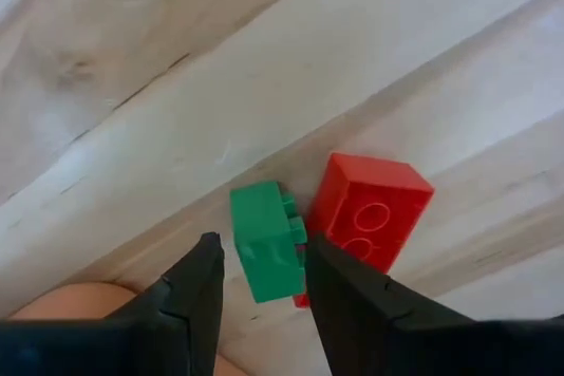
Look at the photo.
Q: Which way must you shift to be aligned with the red block @ [364, 222]: left or right?
A: right
Q: camera to the green block @ [267, 241] distance pls
Round it.
A: 4 in
